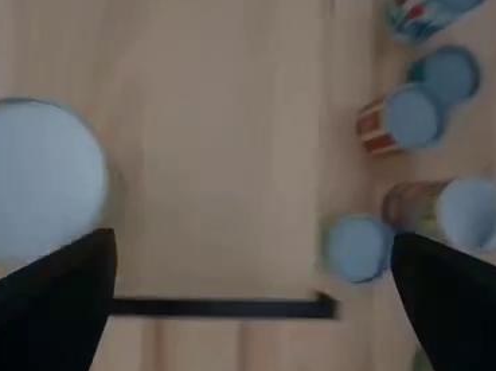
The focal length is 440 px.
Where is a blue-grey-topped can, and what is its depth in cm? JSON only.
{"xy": [446, 71], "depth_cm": 44.8}
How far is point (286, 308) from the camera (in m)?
0.25
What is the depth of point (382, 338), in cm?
43.9
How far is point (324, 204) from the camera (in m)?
0.44
